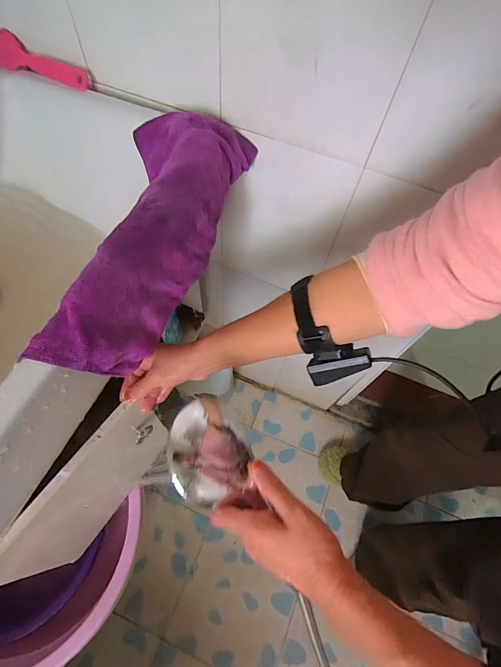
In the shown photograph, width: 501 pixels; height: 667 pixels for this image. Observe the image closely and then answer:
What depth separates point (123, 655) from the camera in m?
0.855

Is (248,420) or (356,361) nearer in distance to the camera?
(356,361)

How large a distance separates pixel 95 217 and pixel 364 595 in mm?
651

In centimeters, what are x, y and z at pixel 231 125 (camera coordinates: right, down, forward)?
(-2.5, -27.5, 44.5)

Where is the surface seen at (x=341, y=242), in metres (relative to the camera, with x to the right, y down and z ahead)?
(0.145, -0.146, 0.538)

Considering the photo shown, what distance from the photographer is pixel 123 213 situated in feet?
1.989

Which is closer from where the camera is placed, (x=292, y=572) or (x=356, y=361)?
(x=292, y=572)

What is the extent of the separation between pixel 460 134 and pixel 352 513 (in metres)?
1.034

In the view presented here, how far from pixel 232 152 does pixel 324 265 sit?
24.5 cm

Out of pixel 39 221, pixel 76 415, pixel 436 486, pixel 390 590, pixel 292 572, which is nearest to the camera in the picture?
pixel 292 572

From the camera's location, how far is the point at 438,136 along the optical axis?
14.44 inches

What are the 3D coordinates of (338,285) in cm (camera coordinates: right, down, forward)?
(8.4, -4.6, 32.0)

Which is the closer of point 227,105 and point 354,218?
point 227,105

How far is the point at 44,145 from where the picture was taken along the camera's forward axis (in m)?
0.516

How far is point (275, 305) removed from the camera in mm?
366

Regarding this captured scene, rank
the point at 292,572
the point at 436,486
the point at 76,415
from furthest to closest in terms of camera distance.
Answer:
the point at 436,486
the point at 76,415
the point at 292,572

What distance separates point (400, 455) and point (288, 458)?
1.423 feet

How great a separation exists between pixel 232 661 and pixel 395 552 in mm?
522

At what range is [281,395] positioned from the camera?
1.201 meters

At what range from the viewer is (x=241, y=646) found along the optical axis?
35.39 inches

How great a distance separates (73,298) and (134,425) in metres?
0.272

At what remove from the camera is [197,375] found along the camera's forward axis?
1.393 ft

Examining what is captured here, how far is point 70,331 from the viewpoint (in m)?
0.282
